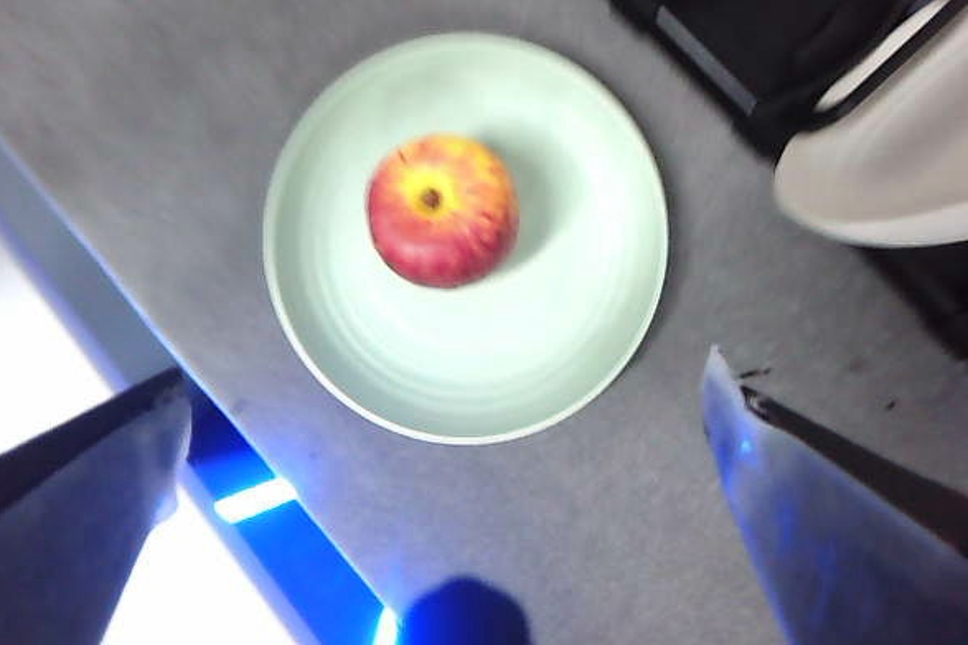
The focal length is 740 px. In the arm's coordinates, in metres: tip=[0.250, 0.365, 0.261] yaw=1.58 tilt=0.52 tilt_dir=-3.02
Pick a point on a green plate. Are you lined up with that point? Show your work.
Green plate: at (490, 360)
Where the gripper would land: (479, 366)
Error right in the image ≈ 0.005 m
Error up in the image ≈ 0.003 m
Image right, in the arm's axes = (cos(yaw), sin(yaw)) = (cos(1.58), sin(1.58)) = (-0.009, 1.000)
Image up, in the arm's axes = (-sin(yaw), cos(yaw)) = (-1.000, -0.009)
Move = error right * image right + error up * image up = 0.005 * (-0.009, 1.000) + 0.003 * (-1.000, -0.009) = (-0.003, 0.005) m
Goal = tip + move = (0.250, 0.365) + (-0.003, 0.005) = (0.247, 0.370) m
Distance to move = sqrt((-0.003)^2 + 0.005^2) = 0.006 m
Lined up (within 0.02 m)? 0.006 < 0.02, so yes
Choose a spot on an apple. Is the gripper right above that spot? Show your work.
Apple: at (442, 198)
Where the gripper would land: (479, 366)
Error right in the image ≈ -0.015 m
Error up in the image ≈ 0.072 m
Image right, in the arm's axes = (cos(yaw), sin(yaw)) = (cos(1.58), sin(1.58)) = (-0.009, 1.000)
Image up, in the arm's axes = (-sin(yaw), cos(yaw)) = (-1.000, -0.009)
Move = error right * image right + error up * image up = -0.015 * (-0.009, 1.000) + 0.072 * (-1.000, -0.009) = (-0.072, -0.016) m
Goal = tip + move = (0.250, 0.365) + (-0.072, -0.016) = (0.178, 0.349) m
Distance to move = sqrt((-0.072)^2 + (-0.016)^2) = 0.074 m
Lined up (within 0.02 m)? 0.074 >= 0.02, so no
